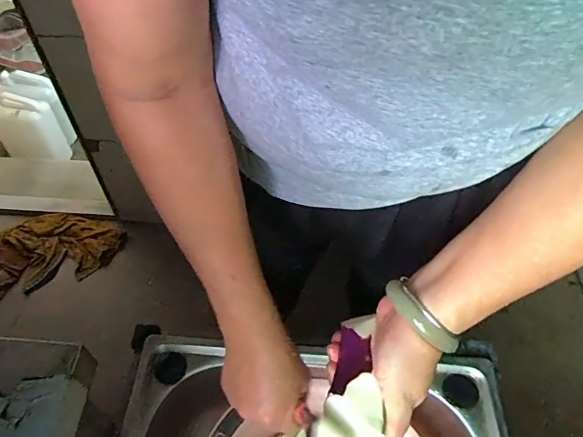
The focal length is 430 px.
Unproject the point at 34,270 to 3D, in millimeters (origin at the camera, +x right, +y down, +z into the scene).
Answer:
(-805, 164, 1287)

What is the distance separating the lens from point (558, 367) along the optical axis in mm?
1231

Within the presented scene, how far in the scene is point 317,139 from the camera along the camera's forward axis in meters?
0.285

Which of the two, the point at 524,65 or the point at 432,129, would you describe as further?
the point at 432,129

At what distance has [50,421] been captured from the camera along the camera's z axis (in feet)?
1.100

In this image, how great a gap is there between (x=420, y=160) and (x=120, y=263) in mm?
1262

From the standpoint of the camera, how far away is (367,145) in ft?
0.907

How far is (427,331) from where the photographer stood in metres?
0.350

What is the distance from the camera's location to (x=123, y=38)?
0.259 m

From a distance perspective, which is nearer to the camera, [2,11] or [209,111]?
[209,111]

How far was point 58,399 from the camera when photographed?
34.1 cm

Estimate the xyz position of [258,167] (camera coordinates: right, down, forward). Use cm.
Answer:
(-3.4, -5.2, 43.4)

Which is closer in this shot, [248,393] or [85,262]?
[248,393]

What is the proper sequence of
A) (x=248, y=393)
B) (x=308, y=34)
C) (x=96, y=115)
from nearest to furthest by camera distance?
(x=308, y=34)
(x=248, y=393)
(x=96, y=115)

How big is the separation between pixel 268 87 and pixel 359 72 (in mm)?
124

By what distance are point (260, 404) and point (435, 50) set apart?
319 mm

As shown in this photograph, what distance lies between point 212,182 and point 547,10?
251 mm

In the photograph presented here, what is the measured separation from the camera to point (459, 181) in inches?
12.54

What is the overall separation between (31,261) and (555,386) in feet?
5.091

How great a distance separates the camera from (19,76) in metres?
1.830

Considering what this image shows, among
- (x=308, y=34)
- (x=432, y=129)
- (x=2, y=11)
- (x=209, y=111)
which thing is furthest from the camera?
(x=2, y=11)

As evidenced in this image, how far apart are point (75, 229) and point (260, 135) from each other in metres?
1.259

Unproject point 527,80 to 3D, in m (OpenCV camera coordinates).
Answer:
(0.096, -0.057, 0.186)
